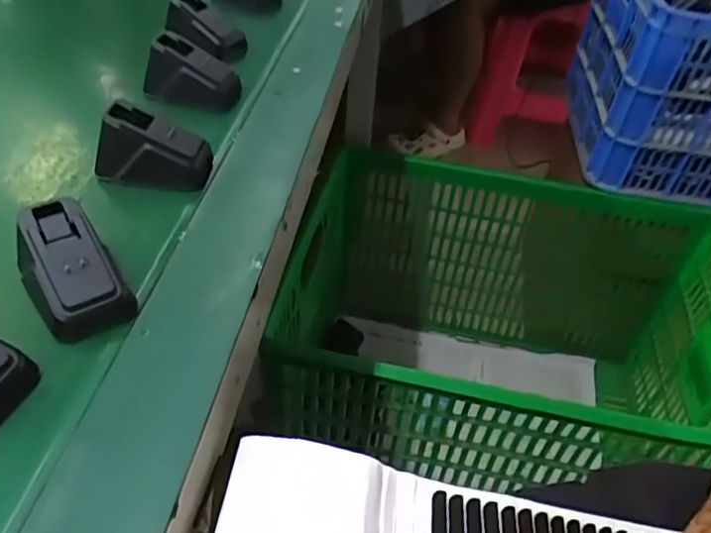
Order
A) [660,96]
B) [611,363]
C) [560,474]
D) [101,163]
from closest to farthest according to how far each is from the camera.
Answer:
[101,163] < [560,474] < [660,96] < [611,363]

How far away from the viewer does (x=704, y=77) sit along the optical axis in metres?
0.839

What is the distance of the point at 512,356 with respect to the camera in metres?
1.195

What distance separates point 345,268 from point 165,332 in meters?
0.865

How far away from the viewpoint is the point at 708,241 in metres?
1.004

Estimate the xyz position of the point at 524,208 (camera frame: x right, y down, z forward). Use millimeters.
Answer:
(287, -99, 1011)

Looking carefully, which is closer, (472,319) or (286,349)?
(286,349)

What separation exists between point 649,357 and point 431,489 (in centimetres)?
101.6

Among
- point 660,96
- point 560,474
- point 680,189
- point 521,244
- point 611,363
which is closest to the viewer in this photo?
point 560,474

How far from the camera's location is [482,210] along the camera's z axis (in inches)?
40.91

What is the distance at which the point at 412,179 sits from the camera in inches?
39.48

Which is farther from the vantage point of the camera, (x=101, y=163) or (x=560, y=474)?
(x=560, y=474)

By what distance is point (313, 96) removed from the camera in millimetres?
523

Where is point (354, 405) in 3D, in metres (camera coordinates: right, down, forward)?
(-0.001, 0.181, 0.776)

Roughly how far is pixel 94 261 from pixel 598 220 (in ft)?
2.894

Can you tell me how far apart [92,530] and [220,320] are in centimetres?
11.4

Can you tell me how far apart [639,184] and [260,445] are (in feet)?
2.859

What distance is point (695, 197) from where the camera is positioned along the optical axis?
0.957 meters

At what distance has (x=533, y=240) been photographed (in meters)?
1.053

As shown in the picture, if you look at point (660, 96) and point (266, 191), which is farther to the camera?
point (660, 96)

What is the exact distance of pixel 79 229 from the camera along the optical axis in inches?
12.28

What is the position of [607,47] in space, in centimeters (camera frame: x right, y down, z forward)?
(42.9, -37.4, 100.6)

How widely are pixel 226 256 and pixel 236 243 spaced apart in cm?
1.1
